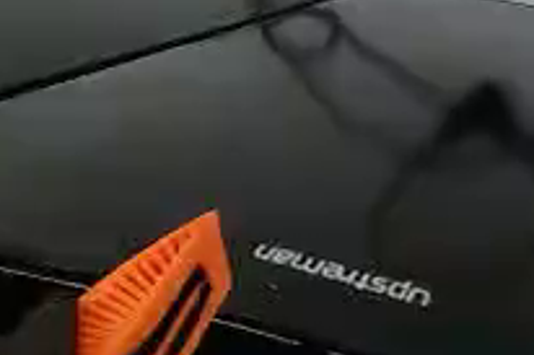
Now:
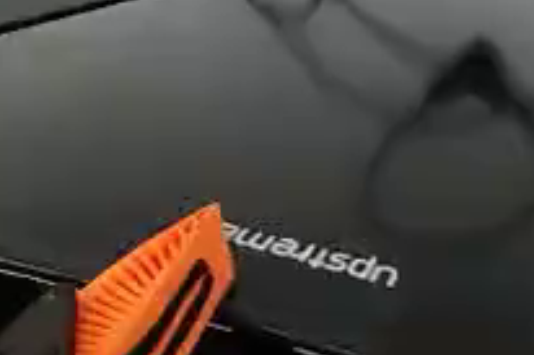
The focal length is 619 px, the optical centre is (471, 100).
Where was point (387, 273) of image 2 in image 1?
[421, 295]
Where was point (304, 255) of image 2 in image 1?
[350, 278]
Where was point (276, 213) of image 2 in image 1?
[324, 242]
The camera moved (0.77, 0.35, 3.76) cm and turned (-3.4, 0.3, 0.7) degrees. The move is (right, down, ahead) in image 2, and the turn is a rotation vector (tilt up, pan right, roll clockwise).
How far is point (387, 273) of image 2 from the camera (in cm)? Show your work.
Same point in image 1: (421, 295)
Lens distortion: small
Without the rotation = (421, 295) rotated by (3.4, -0.3, -0.7) degrees = (421, 256)
Shift in x = 421 - 387 = 34 px
Pixels from centre = 421 - 471 = -50 px
Depth = (focal length * move right - pixels from centre * move ahead) / shift = (619 * 0.77 - (-50) * 3.76) / 34 = (476.63 - (-188)) / 34 = 664.63 / 34 = 19.5 cm
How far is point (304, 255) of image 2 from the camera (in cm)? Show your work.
Same point in image 1: (350, 278)
Lens distortion: small
Without the rotation = (350, 278) rotated by (3.4, -0.3, -0.7) degrees = (350, 240)
Shift in x = 350 - 304 = 46 px
Pixels from centre = 350 - 471 = -121 px
Depth = (focal length * move right - pixels from centre * move ahead) / shift = (619 * 0.77 - (-121) * 3.76) / 46 = (476.63 - (-454.96)) / 46 = 931.59 / 46 = 20.3 cm
